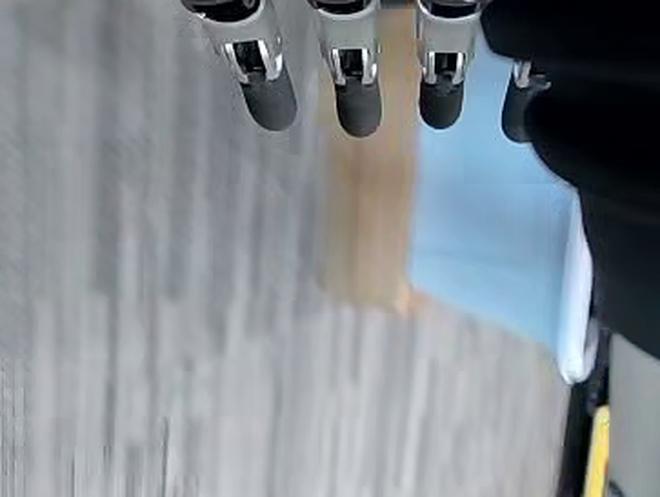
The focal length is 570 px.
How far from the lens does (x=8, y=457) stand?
1.831 feet

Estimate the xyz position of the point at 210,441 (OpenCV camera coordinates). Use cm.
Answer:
(-14.7, 24.0, 73.1)

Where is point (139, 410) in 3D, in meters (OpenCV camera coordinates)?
(-0.205, 0.176, 0.648)

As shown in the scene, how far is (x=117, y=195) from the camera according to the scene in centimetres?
58.1

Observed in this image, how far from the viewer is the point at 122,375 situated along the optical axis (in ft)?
2.049

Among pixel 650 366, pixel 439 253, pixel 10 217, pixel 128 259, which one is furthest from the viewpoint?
pixel 439 253

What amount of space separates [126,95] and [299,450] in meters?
0.551

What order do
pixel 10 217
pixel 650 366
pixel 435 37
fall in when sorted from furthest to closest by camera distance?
pixel 10 217 → pixel 435 37 → pixel 650 366

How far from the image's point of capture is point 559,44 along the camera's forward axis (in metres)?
0.061

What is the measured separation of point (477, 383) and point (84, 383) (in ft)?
2.950

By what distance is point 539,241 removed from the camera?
0.615 meters

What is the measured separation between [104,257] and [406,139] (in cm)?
37.0

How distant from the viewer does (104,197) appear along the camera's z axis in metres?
0.572

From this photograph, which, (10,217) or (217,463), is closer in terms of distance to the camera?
(10,217)

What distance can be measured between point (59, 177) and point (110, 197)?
0.049 metres

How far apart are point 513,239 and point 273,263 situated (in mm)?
304

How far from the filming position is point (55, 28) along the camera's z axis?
0.511 meters

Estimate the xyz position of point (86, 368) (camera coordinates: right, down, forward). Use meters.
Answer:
(-0.238, 0.119, 0.594)

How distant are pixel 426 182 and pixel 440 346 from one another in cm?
50.2

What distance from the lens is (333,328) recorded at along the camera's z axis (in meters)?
0.856

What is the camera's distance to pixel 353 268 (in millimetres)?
789

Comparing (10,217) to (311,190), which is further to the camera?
(311,190)

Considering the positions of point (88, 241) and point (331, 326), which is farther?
point (331, 326)
